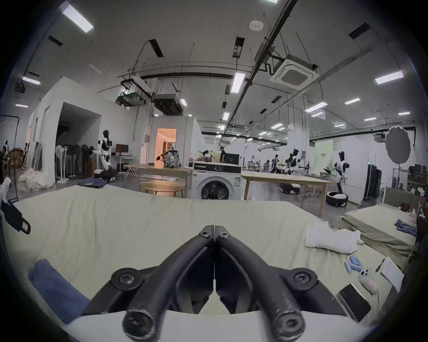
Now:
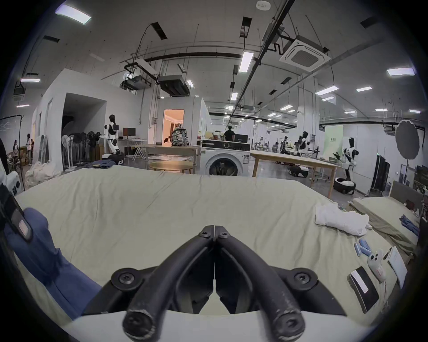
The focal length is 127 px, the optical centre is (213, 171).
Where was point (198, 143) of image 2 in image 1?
[190, 164]
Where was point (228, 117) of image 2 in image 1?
[220, 136]
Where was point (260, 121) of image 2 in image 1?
[251, 139]
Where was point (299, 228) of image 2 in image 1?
[289, 251]
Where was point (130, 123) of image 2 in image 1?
[123, 139]
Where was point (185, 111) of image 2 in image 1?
[178, 130]
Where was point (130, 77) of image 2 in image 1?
[126, 93]
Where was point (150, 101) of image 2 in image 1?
[144, 119]
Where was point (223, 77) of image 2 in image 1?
[215, 97]
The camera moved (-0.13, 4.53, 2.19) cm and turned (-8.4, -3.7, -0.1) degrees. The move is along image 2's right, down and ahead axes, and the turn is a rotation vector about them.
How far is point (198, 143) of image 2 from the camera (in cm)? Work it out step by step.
In image 1: (190, 164)
Lens distortion: small
Without the rotation = (190, 164) rotated by (8.4, 3.7, 0.1) degrees = (198, 145)
Shift in y = 145 - 143 = 2 px, too small to triangulate
Depth ≈ 196.4 cm
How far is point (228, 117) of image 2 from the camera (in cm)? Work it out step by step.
In image 1: (220, 136)
Lens distortion: small
Without the rotation = (220, 136) rotated by (8.4, 3.7, 0.1) degrees = (229, 115)
Shift in y = 115 - 117 = -2 px, too small to triangulate
Depth ≈ 754.3 cm
